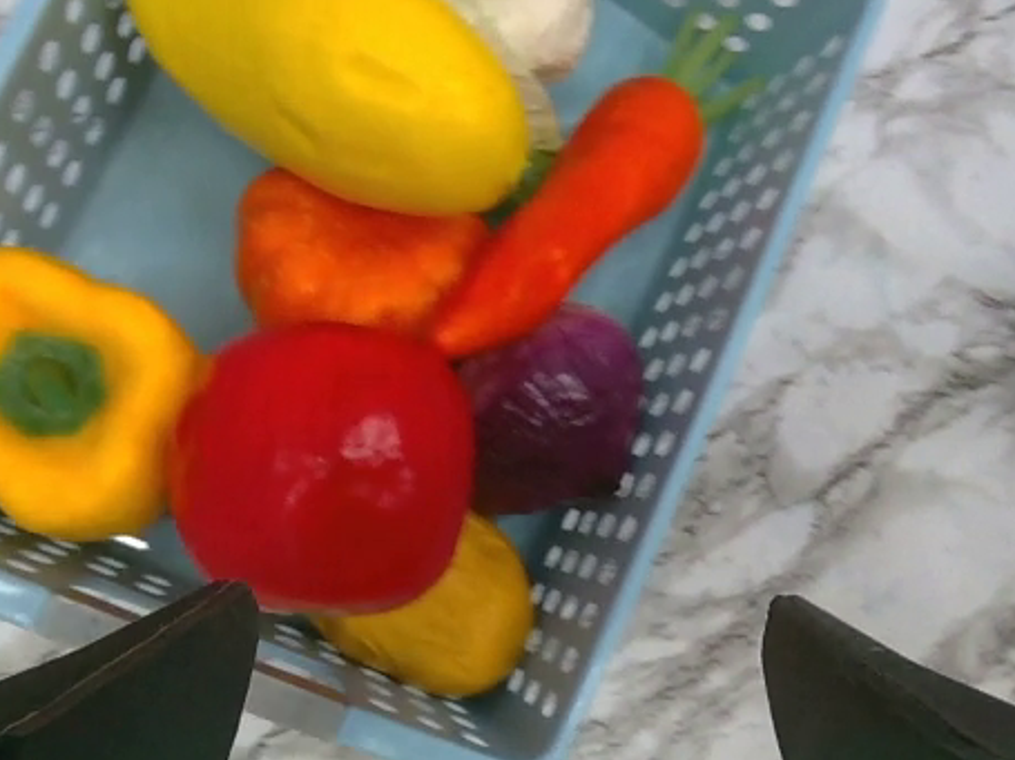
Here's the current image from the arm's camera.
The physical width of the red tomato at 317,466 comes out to 2.9 in.
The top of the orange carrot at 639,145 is 3.6 in above the work surface.
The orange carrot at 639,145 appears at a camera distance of 10.9 in.
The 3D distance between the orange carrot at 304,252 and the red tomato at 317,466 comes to 3.3 in.
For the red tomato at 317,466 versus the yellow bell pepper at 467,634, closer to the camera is the red tomato.
